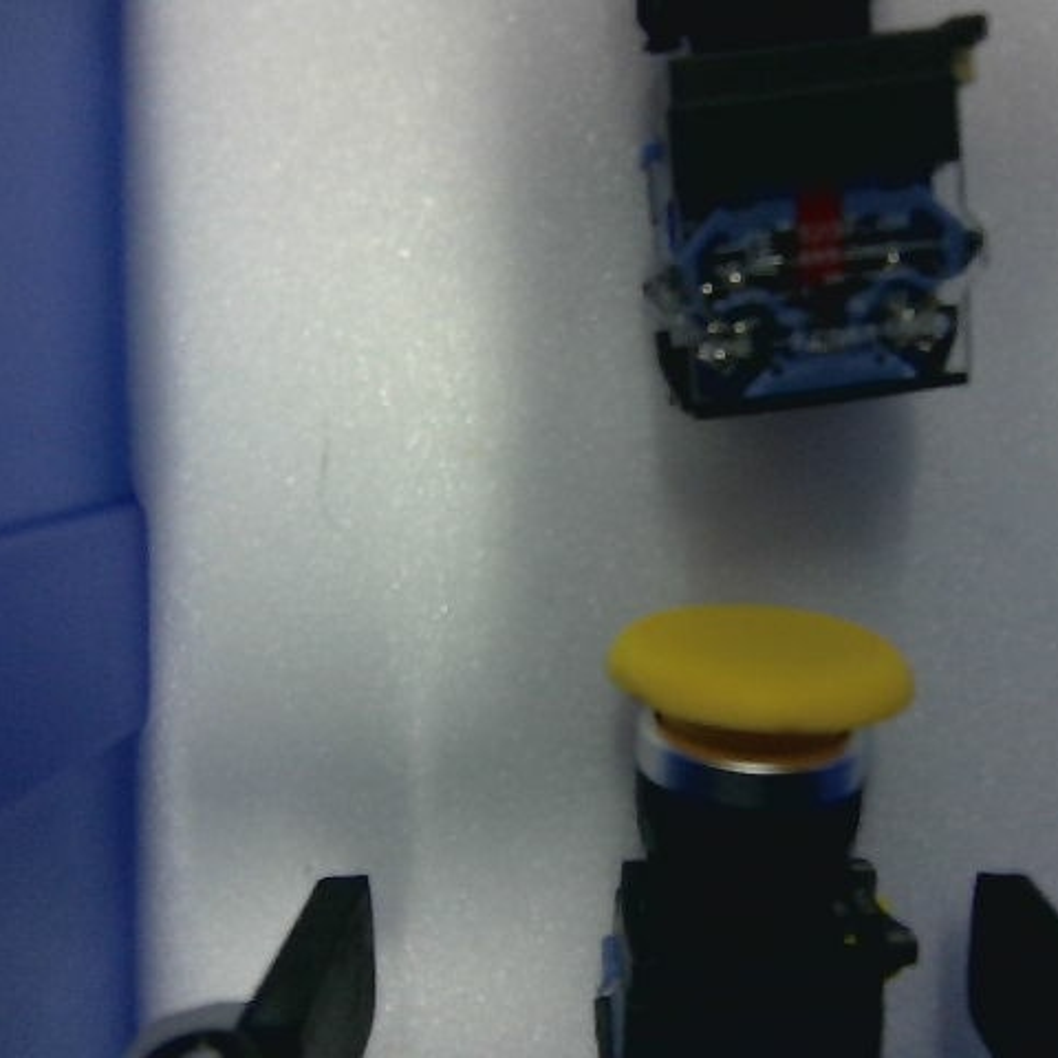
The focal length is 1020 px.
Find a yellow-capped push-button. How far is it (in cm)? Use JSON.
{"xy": [757, 671], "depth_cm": 13.0}
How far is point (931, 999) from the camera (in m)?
0.14
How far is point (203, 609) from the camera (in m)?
0.15
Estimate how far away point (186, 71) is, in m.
0.14
